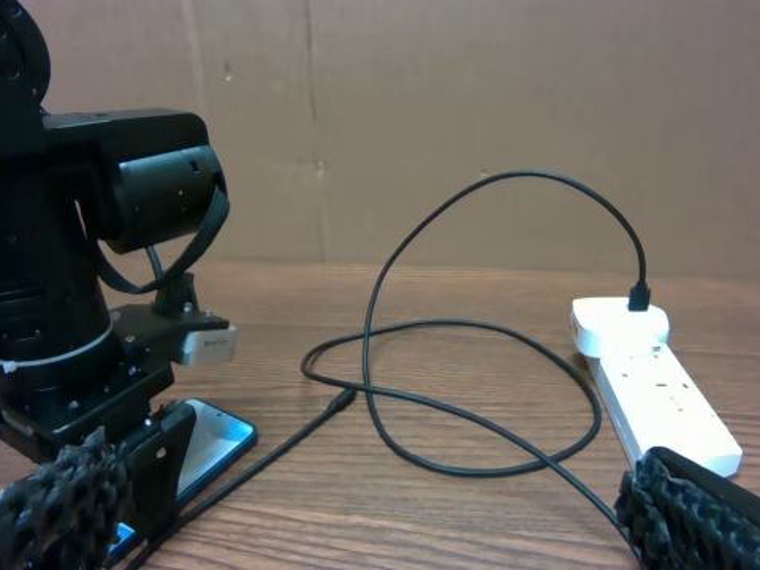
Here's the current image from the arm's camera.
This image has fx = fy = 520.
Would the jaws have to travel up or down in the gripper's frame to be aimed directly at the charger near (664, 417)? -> down
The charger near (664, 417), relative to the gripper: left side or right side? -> right
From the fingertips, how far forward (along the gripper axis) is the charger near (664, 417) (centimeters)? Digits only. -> 20.0
